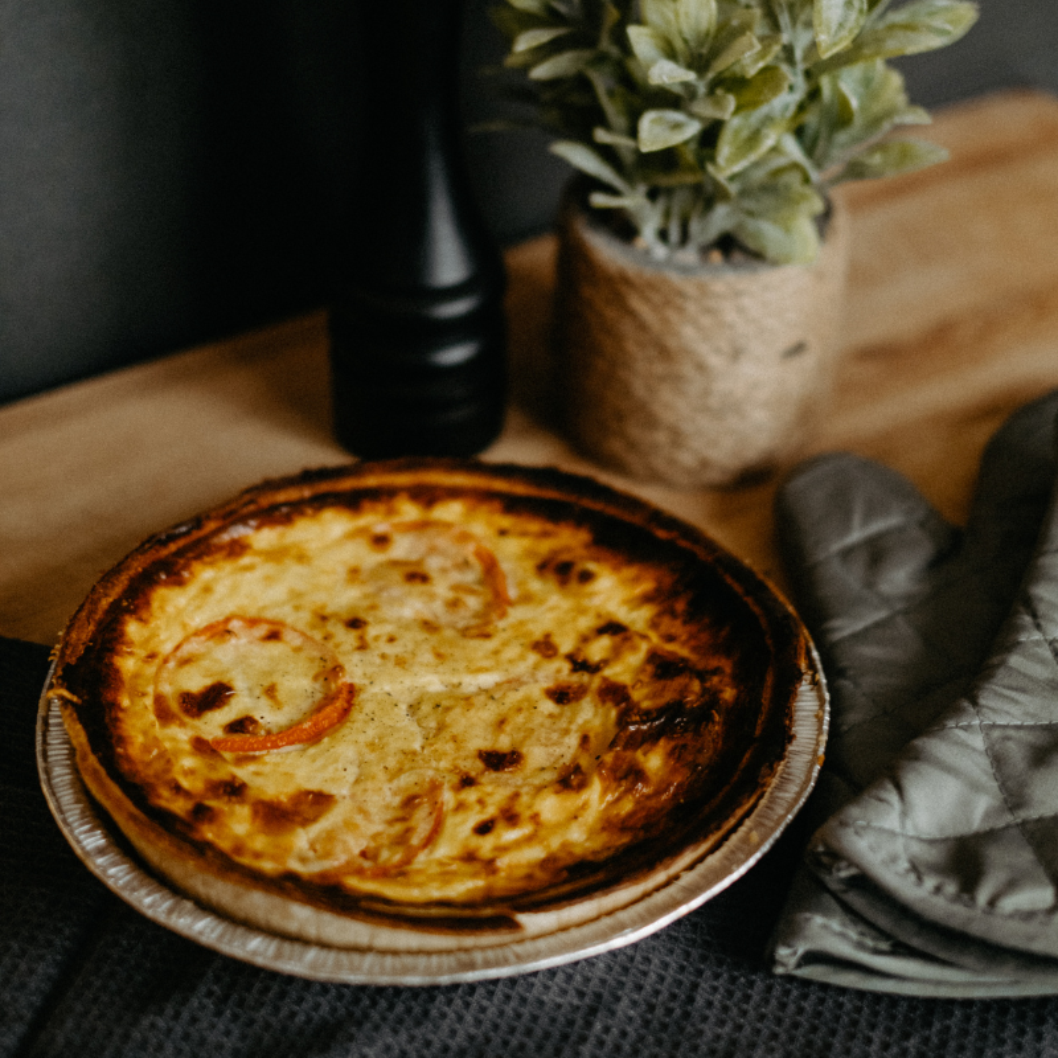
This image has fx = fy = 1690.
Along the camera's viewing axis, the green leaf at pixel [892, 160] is 66 cm out.
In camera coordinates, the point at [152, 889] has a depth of 51 cm.
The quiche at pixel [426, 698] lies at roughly 59 cm from the camera.
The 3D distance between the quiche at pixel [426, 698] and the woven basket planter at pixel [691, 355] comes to 19 cm.
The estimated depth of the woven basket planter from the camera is 69 cm.
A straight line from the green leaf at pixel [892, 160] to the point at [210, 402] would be 32 cm long.
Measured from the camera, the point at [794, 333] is 69 cm away.
